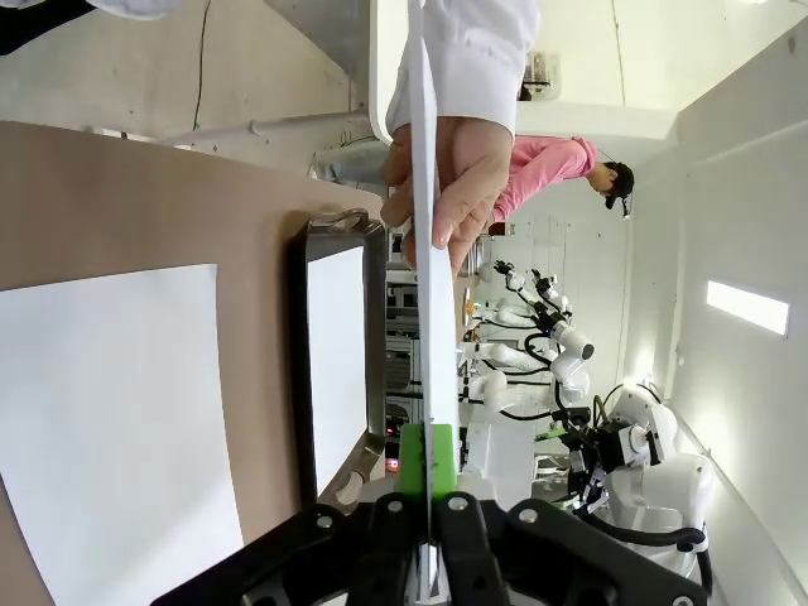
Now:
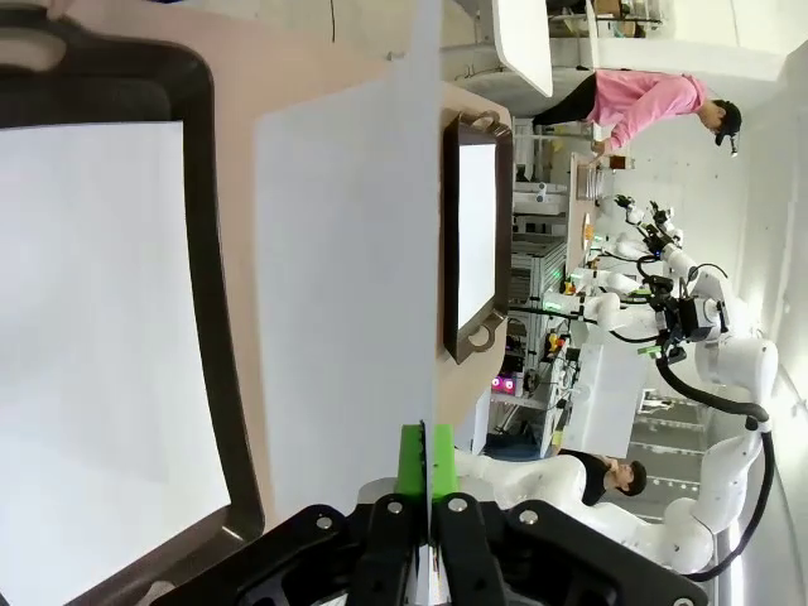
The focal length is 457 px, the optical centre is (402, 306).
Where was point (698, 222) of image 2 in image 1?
[581, 282]
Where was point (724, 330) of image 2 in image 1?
[655, 462]
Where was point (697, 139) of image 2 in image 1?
[580, 199]
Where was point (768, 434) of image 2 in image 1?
[704, 553]
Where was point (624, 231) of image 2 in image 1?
[504, 297]
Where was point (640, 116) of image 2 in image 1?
[526, 185]
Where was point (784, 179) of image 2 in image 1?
[672, 235]
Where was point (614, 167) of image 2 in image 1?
[492, 233]
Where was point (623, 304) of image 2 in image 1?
[509, 380]
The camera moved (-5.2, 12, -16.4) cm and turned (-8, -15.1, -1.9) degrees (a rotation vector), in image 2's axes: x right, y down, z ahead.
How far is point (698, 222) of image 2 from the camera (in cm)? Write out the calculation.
Match in image 1: (581, 282)
Lens distortion: too large to triangulate
Estimated depth ~ 452.4 cm
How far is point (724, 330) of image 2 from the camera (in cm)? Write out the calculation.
Match in image 1: (655, 462)
Lens distortion: too large to triangulate
Estimated depth ~ 64.6 cm
